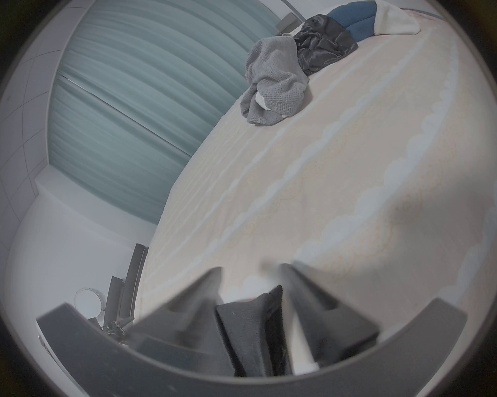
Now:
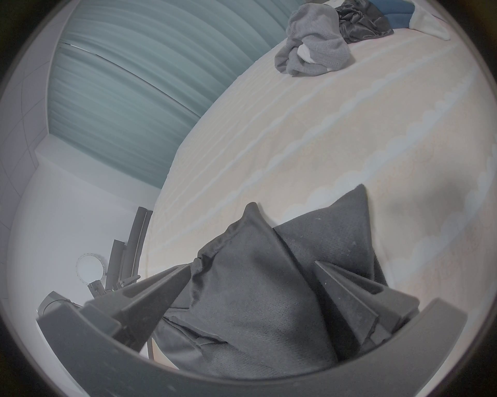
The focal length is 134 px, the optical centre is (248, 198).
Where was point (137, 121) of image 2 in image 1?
[132, 161]
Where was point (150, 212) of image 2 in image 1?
[147, 250]
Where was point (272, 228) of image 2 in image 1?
[215, 306]
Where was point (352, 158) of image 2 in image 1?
[284, 246]
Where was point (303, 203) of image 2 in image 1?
[240, 287]
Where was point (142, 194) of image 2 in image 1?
[139, 231]
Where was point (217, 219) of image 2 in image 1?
[187, 281]
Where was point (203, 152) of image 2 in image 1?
[185, 202]
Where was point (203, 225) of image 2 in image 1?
[178, 283]
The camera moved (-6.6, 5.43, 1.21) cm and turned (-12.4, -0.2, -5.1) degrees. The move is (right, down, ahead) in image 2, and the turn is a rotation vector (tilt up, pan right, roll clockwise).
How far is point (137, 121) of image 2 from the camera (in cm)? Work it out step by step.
Match in image 1: (132, 161)
Lens distortion: too large to triangulate
Depth ≈ 114.3 cm
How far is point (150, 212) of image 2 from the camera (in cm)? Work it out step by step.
Match in image 1: (147, 250)
Lens distortion: too large to triangulate
Depth ≈ 183.0 cm
